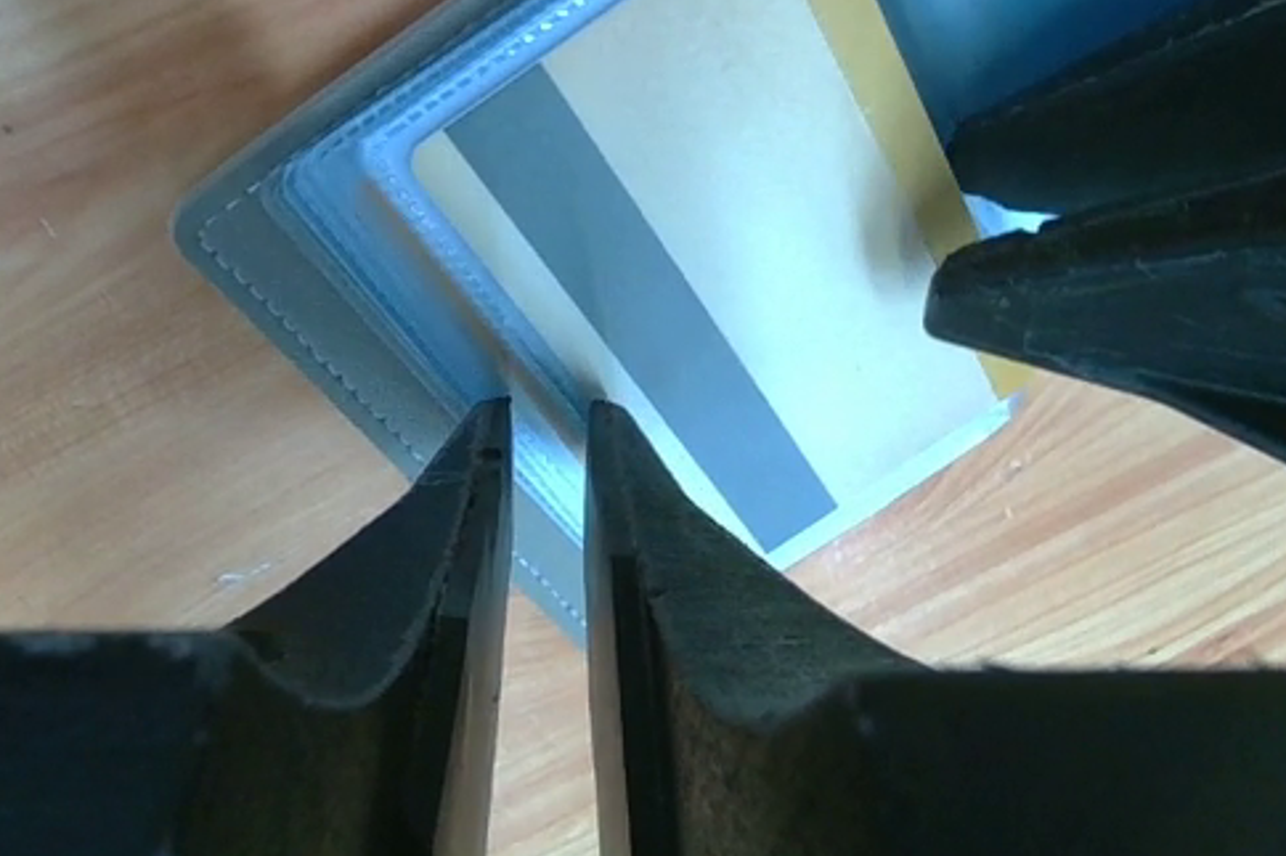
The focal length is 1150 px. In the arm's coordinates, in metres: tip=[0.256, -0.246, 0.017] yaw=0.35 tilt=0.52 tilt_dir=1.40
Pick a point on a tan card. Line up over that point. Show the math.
Tan card: at (688, 250)
Spot straight below the gripper: (525, 381)
Error right in the image ≈ 0.017 m
Error up in the image ≈ 0.024 m
Image right, in the arm's axes = (cos(yaw), sin(yaw)) = (cos(0.35), sin(0.35)) = (0.939, 0.343)
Image up, in the arm's axes = (-sin(yaw), cos(yaw)) = (-0.343, 0.939)
Move = error right × image right + error up × image up = 0.017 × (0.939, 0.343) + 0.024 × (-0.343, 0.939) = (0.008, 0.028) m
Goal = tip + move = (0.256, -0.246) + (0.008, 0.028) = (0.264, -0.218) m
Distance to move = √(0.008² + 0.028²) = 0.029 m
Already lined up (within 0.02 m)? 0.029 ≥ 0.02, so no
